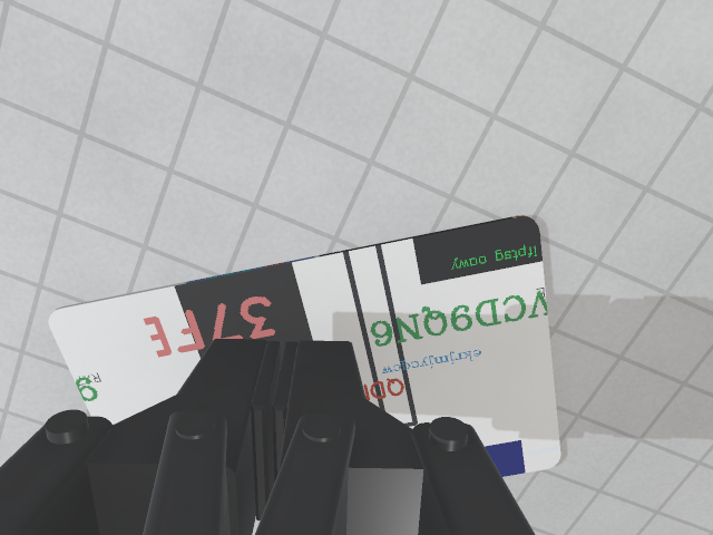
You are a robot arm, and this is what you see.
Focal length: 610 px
> Is the spot at pixel (144, 55) farther from the camera than the spot at pixel (382, 356), or is it the other way around?
the spot at pixel (382, 356)
> Compute the depth of the card @ (386, 299) in camera coordinates.
10.6 cm
> What distance separates the spot at pixel (164, 321) from the card @ (386, 299)?
3.9 cm
> 6 cm: is the spot at pixel (164, 321) farther than that from the camera?
yep
> Work out how far the spot at pixel (144, 55) is from the spot at pixel (177, 18).
0.7 cm
> What's the depth of the spot at pixel (177, 18) in this frame?
8.8 cm
> From where this photo was taken, how far away is the spot at pixel (555, 110)?
9.4 cm
> What's the distance between the spot at pixel (0, 279) and the spot at pixel (382, 356)?
6.7 cm
